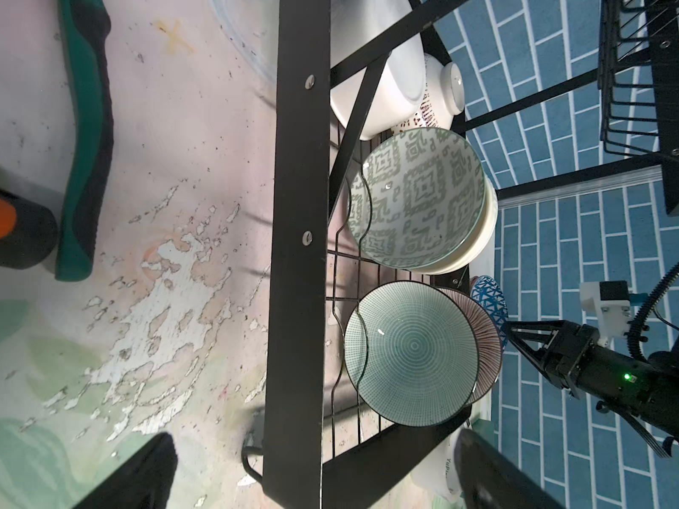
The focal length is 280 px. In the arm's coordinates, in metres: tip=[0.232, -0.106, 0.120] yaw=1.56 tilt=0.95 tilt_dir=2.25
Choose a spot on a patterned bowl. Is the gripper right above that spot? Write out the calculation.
Patterned bowl: pixel (423, 174)
Going straight down, the gripper lands at: (170, 381)
Gap right in the picture ≈ 0.209 m
Gap up in the picture ≈ 0.163 m
Picture right, in the arm's axes = (cos(yaw), sin(yaw)) = (cos(1.56), sin(1.56)) = (0.011, 1.000)
Picture up, in the arm's axes = (-sin(yaw), cos(yaw)) = (-1.000, 0.011)
Move = gap right · picture right + gap up · picture up = 0.209 · (0.011, 1.000) + 0.163 · (-1.000, 0.011) = (-0.161, 0.211) m
Target = tip + move = (0.232, -0.106) + (-0.161, 0.211) = (0.071, 0.105) m
Distance to move = √((-0.161)² + 0.211²) = 0.265 m
Lined up (within 0.02 m)? 0.265 ≥ 0.02, so no
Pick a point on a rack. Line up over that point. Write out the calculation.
Rack: pixel (324, 274)
Going straight down, the gripper lands at: (170, 381)
Gap right in the picture ≈ 0.050 m
Gap up in the picture ≈ 0.058 m
Picture right, in the arm's axes = (cos(yaw), sin(yaw)) = (cos(1.56), sin(1.56)) = (0.011, 1.000)
Picture up, in the arm's axes = (-sin(yaw), cos(yaw)) = (-1.000, 0.011)
Move = gap right · picture right + gap up · picture up = 0.050 · (0.011, 1.000) + 0.058 · (-1.000, 0.011) = (-0.057, 0.051) m
Target = tip + move = (0.232, -0.106) + (-0.057, 0.051) = (0.175, -0.055) m
Distance to move = √((-0.057)² + 0.051²) = 0.076 m
Lined up to begin with (within 0.02 m)? 0.076 ≥ 0.02, so no
